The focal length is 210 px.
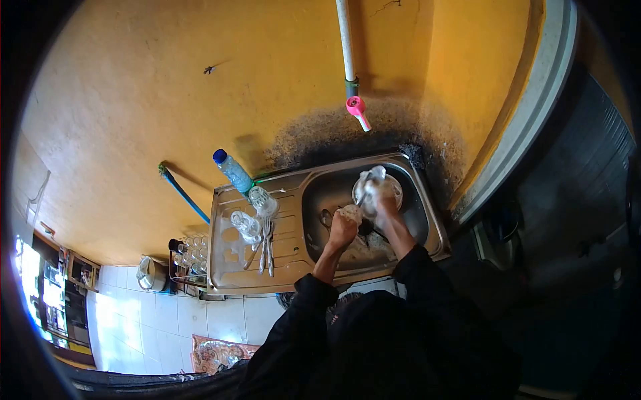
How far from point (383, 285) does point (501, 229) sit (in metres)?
0.91

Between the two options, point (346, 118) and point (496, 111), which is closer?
point (496, 111)

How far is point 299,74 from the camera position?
0.40 metres

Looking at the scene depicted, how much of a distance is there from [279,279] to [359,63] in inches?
23.28

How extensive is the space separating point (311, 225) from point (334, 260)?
279mm

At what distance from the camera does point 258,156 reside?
2.039ft

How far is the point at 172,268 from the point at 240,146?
874mm

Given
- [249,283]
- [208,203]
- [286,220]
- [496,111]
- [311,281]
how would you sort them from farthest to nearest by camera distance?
[208,203], [286,220], [249,283], [311,281], [496,111]

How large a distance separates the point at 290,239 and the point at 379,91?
1.575 ft

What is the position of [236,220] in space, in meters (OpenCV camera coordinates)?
(-0.258, 0.053, 0.541)

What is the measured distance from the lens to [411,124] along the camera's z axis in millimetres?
582

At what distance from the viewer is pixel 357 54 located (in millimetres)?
374

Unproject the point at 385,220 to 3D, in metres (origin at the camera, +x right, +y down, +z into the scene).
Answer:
(0.123, 0.040, 0.425)

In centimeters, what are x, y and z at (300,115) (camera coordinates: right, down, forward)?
(-7.2, -23.1, 51.0)

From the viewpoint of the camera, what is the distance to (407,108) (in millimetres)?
522

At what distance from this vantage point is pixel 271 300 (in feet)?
4.44

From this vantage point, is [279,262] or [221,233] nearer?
[279,262]

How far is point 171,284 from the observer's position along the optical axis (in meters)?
1.40

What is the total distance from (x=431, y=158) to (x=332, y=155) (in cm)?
32.1

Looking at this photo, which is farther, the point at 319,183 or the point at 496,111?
the point at 319,183

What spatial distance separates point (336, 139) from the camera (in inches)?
23.83

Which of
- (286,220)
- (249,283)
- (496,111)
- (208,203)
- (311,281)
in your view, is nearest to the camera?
(496,111)

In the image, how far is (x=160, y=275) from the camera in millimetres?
1312
